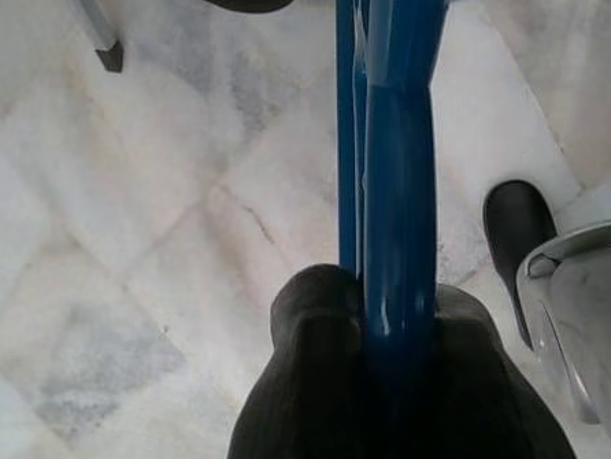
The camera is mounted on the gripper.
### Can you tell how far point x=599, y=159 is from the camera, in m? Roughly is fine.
Roughly 0.56 m from the viewpoint.

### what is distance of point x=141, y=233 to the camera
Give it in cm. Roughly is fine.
The camera is 73 cm from point x=141, y=233.

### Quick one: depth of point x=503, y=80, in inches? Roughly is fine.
Looks like 23 in.

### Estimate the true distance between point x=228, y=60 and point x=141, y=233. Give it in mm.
It's about 247 mm.

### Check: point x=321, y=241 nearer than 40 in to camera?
yep

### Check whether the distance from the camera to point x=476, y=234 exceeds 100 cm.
nope

